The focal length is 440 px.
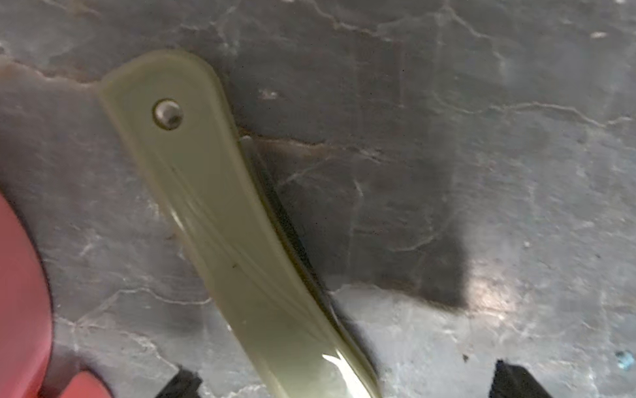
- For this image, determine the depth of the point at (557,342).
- 11.5 centimetres
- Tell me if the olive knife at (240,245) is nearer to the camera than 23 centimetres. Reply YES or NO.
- YES
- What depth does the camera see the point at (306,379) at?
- 10.7 centimetres
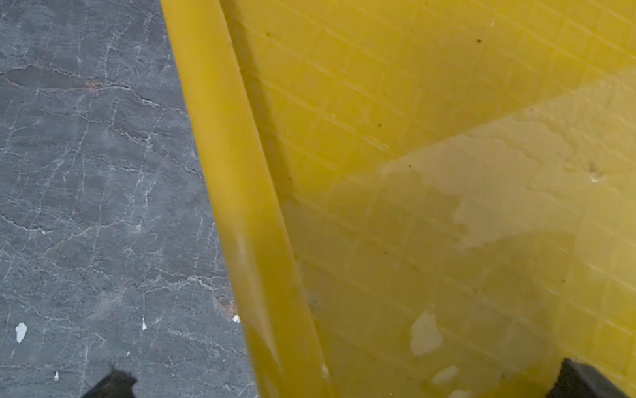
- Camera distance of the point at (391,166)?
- 10.0 centimetres
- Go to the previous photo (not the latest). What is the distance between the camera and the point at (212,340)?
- 11.7 centimetres
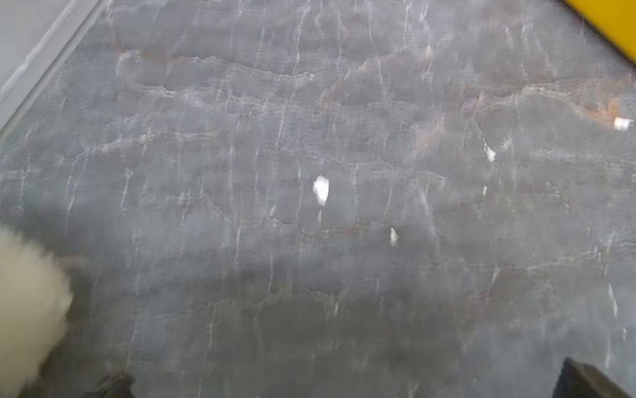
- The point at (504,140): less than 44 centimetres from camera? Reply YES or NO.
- YES
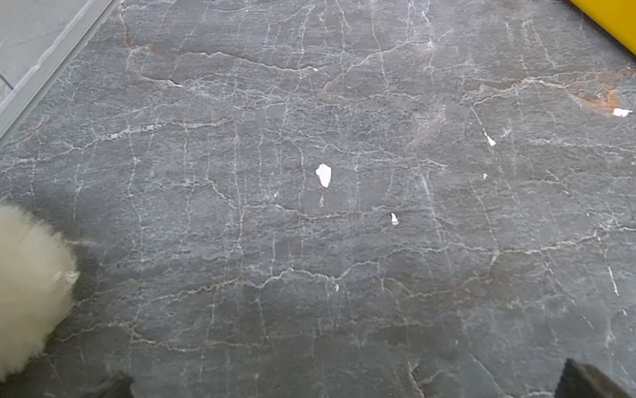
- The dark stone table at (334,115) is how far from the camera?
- 19.5 centimetres
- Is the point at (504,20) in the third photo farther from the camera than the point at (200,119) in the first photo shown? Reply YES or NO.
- YES
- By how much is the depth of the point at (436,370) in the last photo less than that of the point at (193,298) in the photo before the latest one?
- 2.4 centimetres
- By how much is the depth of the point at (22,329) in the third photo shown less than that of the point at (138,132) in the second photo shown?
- 17.1 centimetres
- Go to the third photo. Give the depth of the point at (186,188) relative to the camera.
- 18.7 centimetres
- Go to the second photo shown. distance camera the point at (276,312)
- 8.8 centimetres
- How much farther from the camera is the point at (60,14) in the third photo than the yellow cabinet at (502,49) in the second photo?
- 20.6 centimetres
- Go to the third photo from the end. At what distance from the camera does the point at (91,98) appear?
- 32.4 centimetres
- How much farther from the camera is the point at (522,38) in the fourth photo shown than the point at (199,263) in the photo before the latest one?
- 3.0 centimetres
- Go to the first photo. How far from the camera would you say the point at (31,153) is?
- 10.0 centimetres
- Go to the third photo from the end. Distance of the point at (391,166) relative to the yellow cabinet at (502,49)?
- 4.5 centimetres
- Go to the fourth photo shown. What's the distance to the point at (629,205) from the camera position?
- 15.7 centimetres
